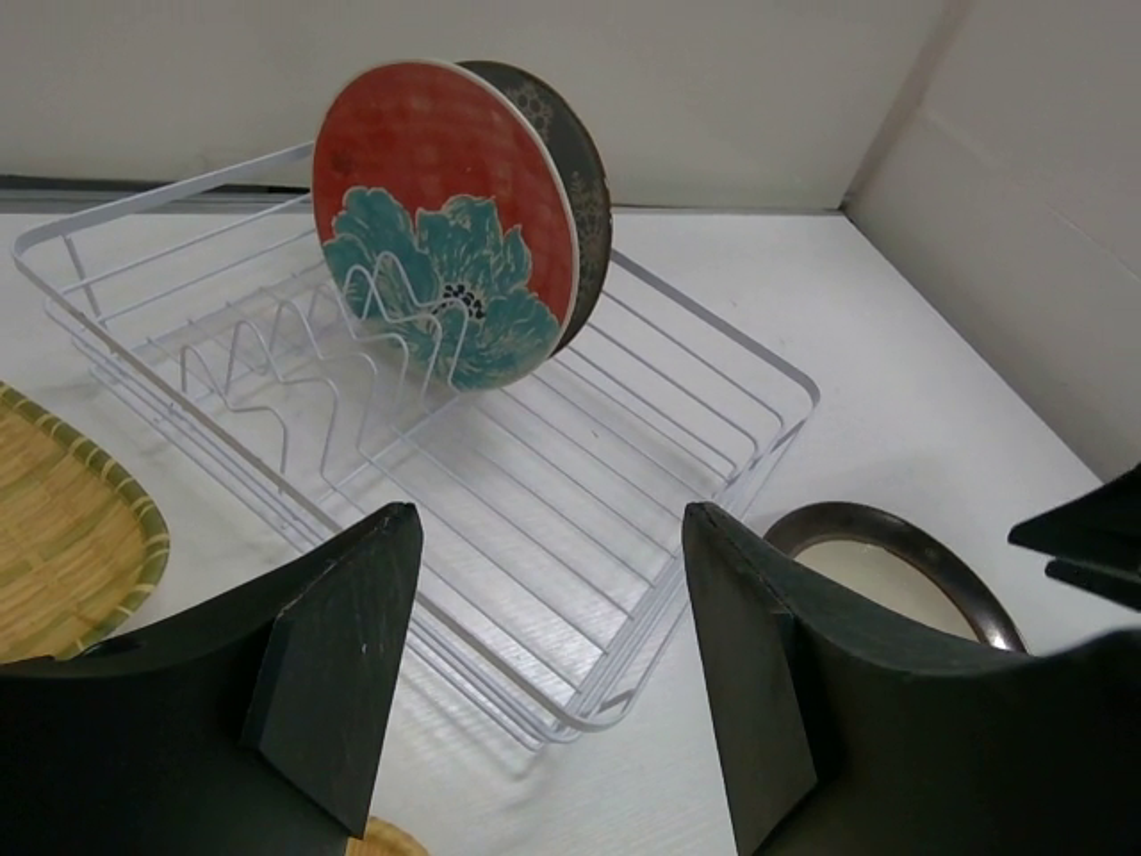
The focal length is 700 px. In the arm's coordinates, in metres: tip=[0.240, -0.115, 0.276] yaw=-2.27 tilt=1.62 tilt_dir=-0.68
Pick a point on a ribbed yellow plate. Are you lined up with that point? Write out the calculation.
Ribbed yellow plate: pixel (61, 535)
Going straight down, the gripper lands at: (417, 824)
Gap right in the image ~ -0.212 m
Gap up in the image ~ 0.123 m
Image right, in the arm's axes = (cos(yaw), sin(yaw)) = (cos(-2.27), sin(-2.27)) = (-0.644, -0.765)
Image up, in the arm's axes = (-sin(yaw), cos(yaw)) = (0.765, -0.644)
Move = gap right * image right + gap up * image up = -0.212 * (-0.644, -0.765) + 0.123 * (0.765, -0.644) = (0.231, 0.083) m
Target = tip + move = (0.240, -0.115) + (0.231, 0.083) = (0.471, -0.032) m
Distance to move = sqrt(0.231**2 + 0.083**2) = 0.245 m
Lined up (within 0.02 m)? 0.245 >= 0.02, so no
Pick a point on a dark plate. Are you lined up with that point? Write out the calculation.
Dark plate: pixel (576, 177)
Going straight down, the gripper lands at: (417, 824)
Gap right in the image ~ 0.028 m
Gap up in the image ~ 0.301 m
Image right, in the arm's axes = (cos(yaw), sin(yaw)) = (cos(-2.27), sin(-2.27)) = (-0.644, -0.765)
Image up, in the arm's axes = (-sin(yaw), cos(yaw)) = (0.765, -0.644)
Move = gap right * image right + gap up * image up = 0.028 * (-0.644, -0.765) + 0.301 * (0.765, -0.644) = (0.212, -0.215) m
Target = tip + move = (0.240, -0.115) + (0.212, -0.215) = (0.452, -0.330) m
Distance to move = sqrt(0.212**2 + (-0.215)**2) = 0.302 m
Lined up (within 0.02 m)? 0.302 >= 0.02, so no
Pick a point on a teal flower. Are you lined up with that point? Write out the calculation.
Teal flower: pixel (444, 216)
Going straight down, the gripper lands at: (417, 824)
Gap right in the image ~ -0.045 m, ignoring height (the point only appears right of the landing spot because of the viewpoint)
Gap up in the image ~ 0.322 m
Image right, in the arm's axes = (cos(yaw), sin(yaw)) = (cos(-2.27), sin(-2.27)) = (-0.644, -0.765)
Image up, in the arm's axes = (-sin(yaw), cos(yaw)) = (0.765, -0.644)
Move = gap right * image right + gap up * image up = -0.045 * (-0.644, -0.765) + 0.322 * (0.765, -0.644) = (0.275, -0.173) m
Target = tip + move = (0.240, -0.115) + (0.275, -0.173) = (0.515, -0.288) m
Distance to move = sqrt(0.275**2 + (-0.173)**2) = 0.325 m
Lined up (within 0.02 m)? 0.325 >= 0.02, so no
